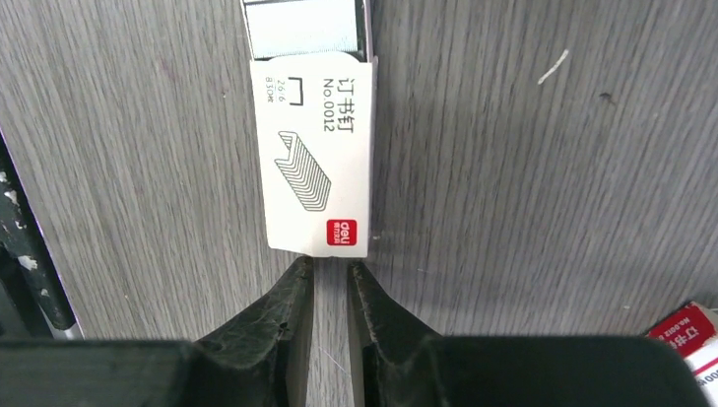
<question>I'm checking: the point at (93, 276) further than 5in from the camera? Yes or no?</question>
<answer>yes</answer>
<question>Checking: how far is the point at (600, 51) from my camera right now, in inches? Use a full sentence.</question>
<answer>The point at (600, 51) is at a depth of 4.2in.</answer>
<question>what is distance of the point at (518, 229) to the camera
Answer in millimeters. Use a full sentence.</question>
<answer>The point at (518, 229) sits 133mm from the camera.</answer>
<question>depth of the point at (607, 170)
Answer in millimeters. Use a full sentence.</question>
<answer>From the viewpoint of this photo, the point at (607, 170) is 121mm away.</answer>
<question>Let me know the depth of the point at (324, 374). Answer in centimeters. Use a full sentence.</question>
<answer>Looking through the camera, the point at (324, 374) is about 17.8cm away.</answer>
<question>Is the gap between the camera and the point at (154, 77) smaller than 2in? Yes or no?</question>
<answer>no</answer>
